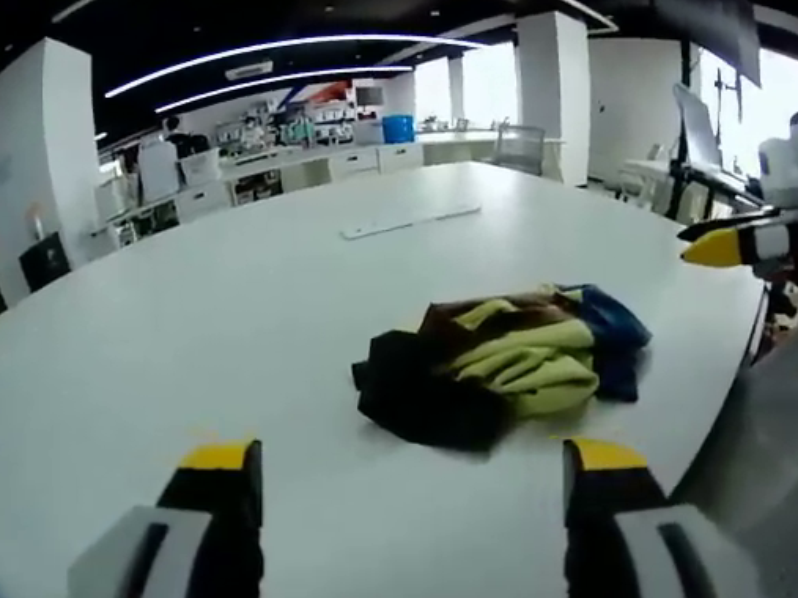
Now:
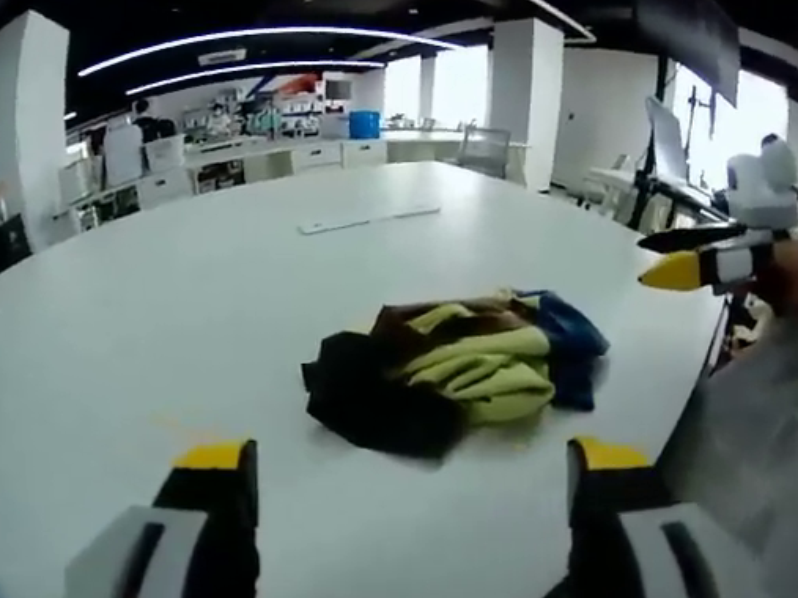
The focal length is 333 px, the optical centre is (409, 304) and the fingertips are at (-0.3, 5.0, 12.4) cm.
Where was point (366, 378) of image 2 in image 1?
[414, 375]
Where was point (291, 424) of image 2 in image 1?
[342, 422]
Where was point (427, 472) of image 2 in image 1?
[474, 466]
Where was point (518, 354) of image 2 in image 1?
[563, 347]
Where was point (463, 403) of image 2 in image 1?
[509, 396]
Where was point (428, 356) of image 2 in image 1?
[475, 351]
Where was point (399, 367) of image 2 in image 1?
[446, 363]
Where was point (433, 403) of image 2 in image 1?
[480, 398]
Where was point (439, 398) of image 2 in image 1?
[486, 393]
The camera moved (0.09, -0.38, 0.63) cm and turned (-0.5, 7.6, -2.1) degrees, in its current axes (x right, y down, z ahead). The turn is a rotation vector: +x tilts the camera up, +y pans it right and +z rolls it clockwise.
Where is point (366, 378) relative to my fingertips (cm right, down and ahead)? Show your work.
Match in image 1: (414, 375)
Lens distortion: small
Corrected for the turn = (414, 375) rotated by (0.5, -7.6, 2.1) degrees = (367, 372)
Shift in y = 372 - 378 = -6 px, too small to triangulate
Depth ≈ 22.9 cm
Right of the camera = (x - centre x) × depth / focal length = (366 - 409) × 22.9 / 333 = -3.0 cm
Down from the camera = (y - centre y) × depth / focal length = (378 - 304) × 22.9 / 333 = 5.1 cm
Offset = (right, down, depth) - fingertips = (-3.0, 5.1, 22.9) - (-0.3, 5.0, 12.4) = (-2.7, 0.1, 10.5) cm
Would closing now pinch that exact spot? no
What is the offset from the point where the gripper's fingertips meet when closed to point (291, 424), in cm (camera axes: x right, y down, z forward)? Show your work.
Match in image 1: (342, 422)
Lens distortion: too large to triangulate
Depth ≈ 23.2 cm
Right of the camera ≈ -9.0 cm
Down from the camera ≈ 9.2 cm
Offset = (right, down, depth) - fingertips = (-9.0, 9.2, 23.2) - (-0.3, 5.0, 12.4) = (-8.7, 4.2, 10.8) cm
Would closing now pinch that exact spot? no
